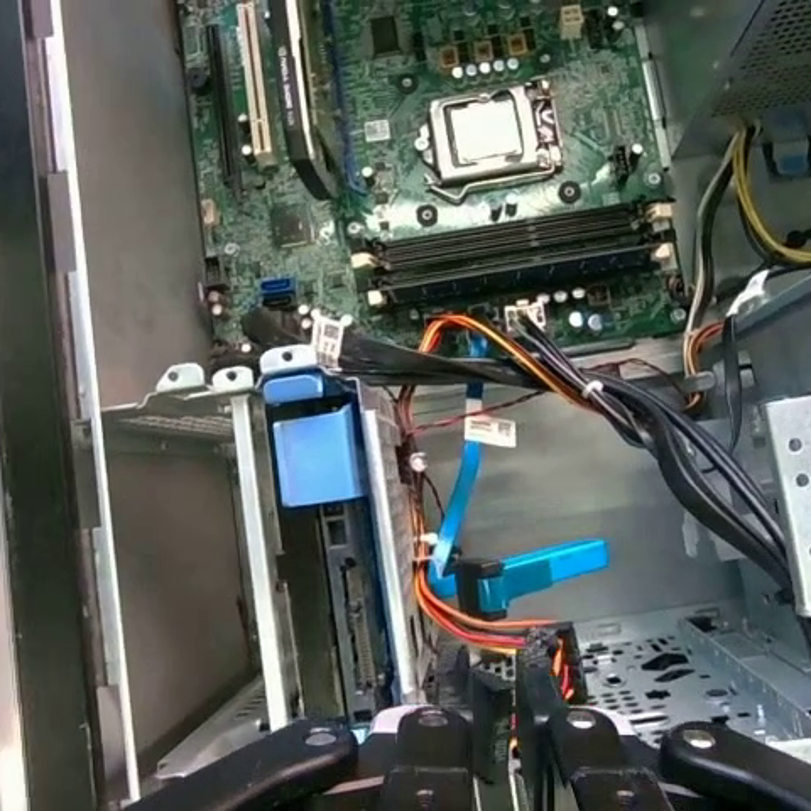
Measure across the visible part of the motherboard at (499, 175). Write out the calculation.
Physical size ~ 24.7 cm
Edges: (198, 175), (666, 175)
Apparent size = 666 - 198 = 468 px
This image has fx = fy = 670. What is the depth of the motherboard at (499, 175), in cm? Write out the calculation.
Depth = focal length * physical size / apparent size = 670 * 24.7 / 468 = 35.4 cm
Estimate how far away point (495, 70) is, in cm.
35.2
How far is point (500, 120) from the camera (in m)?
0.347
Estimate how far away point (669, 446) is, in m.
0.245
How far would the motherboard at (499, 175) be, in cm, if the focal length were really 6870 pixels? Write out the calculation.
Depth = focal length * physical size / apparent size = 6870 * 24.7 / 468 = 362.6 cm
